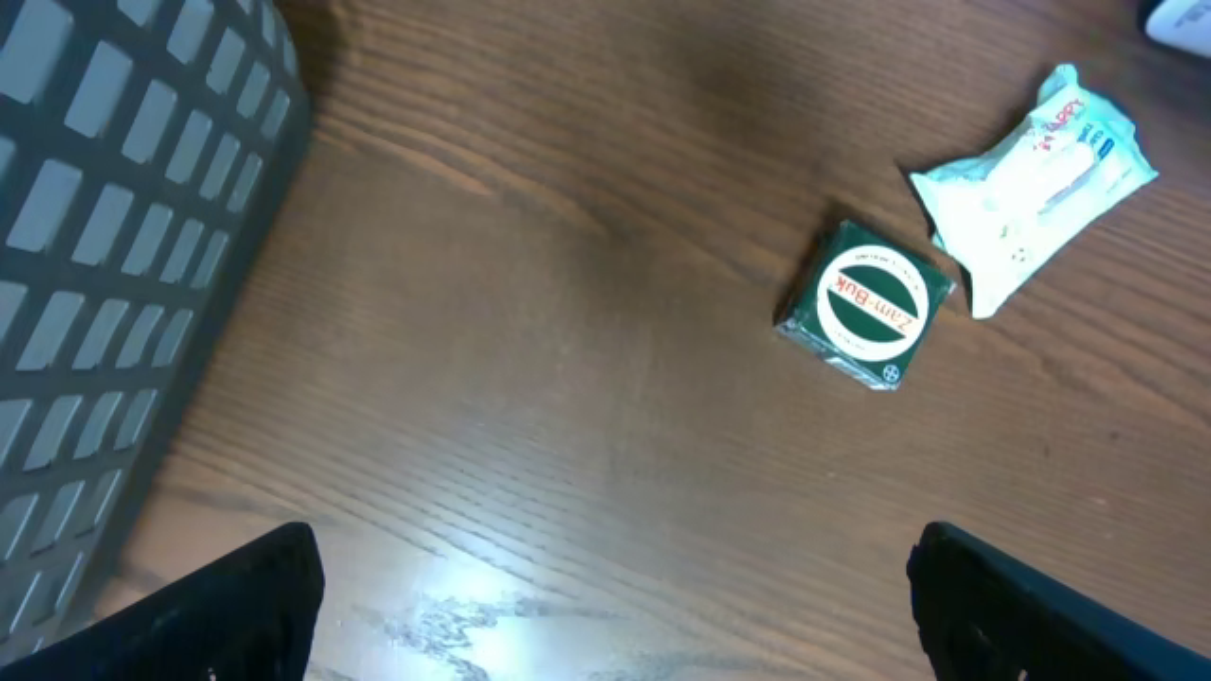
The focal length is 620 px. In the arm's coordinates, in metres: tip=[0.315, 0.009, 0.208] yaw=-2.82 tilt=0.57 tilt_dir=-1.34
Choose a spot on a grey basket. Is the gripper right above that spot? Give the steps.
Grey basket: pixel (157, 116)
Where the gripper would land: (581, 454)
Gap right in the picture ≈ -0.141 m
Gap up in the picture ≈ 0.115 m
Picture right, in the arm's axes = (cos(yaw), sin(yaw)) = (cos(-2.82), sin(-2.82)) = (-0.949, -0.316)
Picture up, in the arm's axes = (-sin(yaw), cos(yaw)) = (0.316, -0.949)
Move = gap right × picture right + gap up × picture up = -0.141 × (-0.949, -0.316) + 0.115 × (0.316, -0.949) = (0.170, -0.065) m
Target = tip + move = (0.315, 0.009) + (0.170, -0.065) = (0.485, -0.056) m
Length of the move = √(0.170² + (-0.065)²) = 0.182 m
Lined up (within 0.02 m)? 0.182 ≥ 0.02, so no
